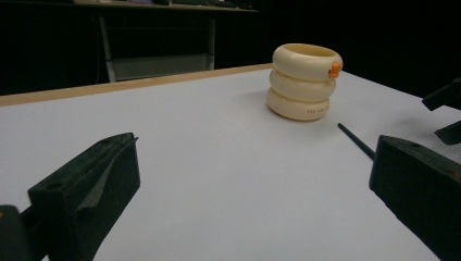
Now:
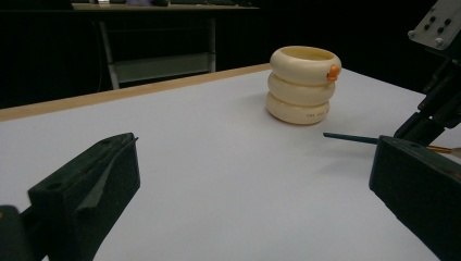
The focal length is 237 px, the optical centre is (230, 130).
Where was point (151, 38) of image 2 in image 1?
[150, 37]
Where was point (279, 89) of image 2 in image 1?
[281, 85]
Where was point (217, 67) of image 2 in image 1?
[216, 68]
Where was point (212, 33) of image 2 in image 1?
[212, 34]
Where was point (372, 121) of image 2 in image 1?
[371, 120]
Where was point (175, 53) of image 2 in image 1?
[174, 53]
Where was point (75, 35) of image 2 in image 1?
[74, 30]
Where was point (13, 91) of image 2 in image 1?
[8, 85]
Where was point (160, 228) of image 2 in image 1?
[161, 215]
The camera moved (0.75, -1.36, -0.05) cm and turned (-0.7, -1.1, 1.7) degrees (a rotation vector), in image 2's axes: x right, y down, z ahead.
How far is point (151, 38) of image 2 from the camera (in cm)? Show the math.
In image 1: (150, 37)
Lens distortion: small
Without the rotation = (150, 37) rotated by (0.7, 1.1, -1.7) degrees = (152, 37)
Shift in x = 152 - 151 = 1 px, too small to triangulate
Depth by eye: about 163.7 cm
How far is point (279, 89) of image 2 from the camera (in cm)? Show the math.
In image 1: (281, 85)
Lens distortion: small
Without the rotation = (281, 85) rotated by (0.7, 1.1, -1.7) degrees = (284, 80)
Shift in y = 80 - 89 = -9 px, too small to triangulate
Depth by eye: about 34.7 cm
